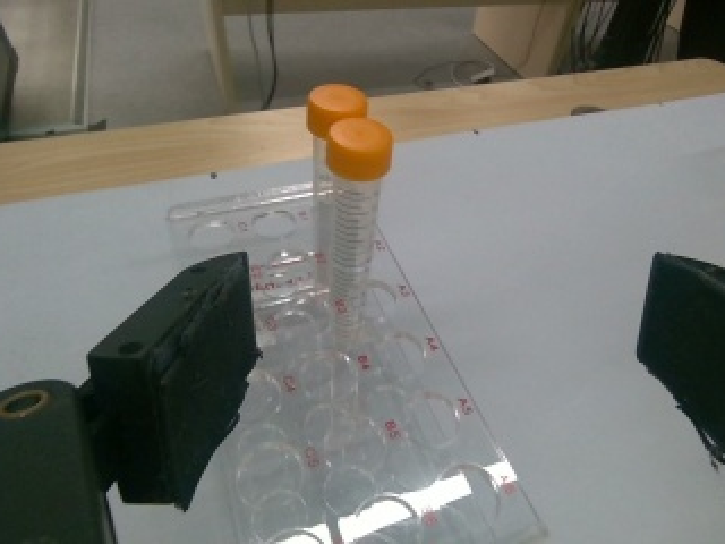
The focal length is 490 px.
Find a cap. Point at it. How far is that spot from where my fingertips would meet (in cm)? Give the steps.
Where the fingertips would meet: at (437, 304), depth: about 11.4 cm
Cap: at (359, 139), depth: about 15.2 cm
Ahead = object depth - fingertip depth = 15.2 - 11.4 = 3.8 cm
Right of the fingertips: about -2.1 cm
Down from the fingertips: about -4.8 cm
Total distance = sqrt(ahead^2 + right^2 + down^2) = sqrt(3.8^2 + (-2.1)^2 + (-4.8)^2) = 6.5 cm
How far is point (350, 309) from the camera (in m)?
0.173
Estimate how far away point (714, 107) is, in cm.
46.0
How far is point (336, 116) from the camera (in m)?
0.162
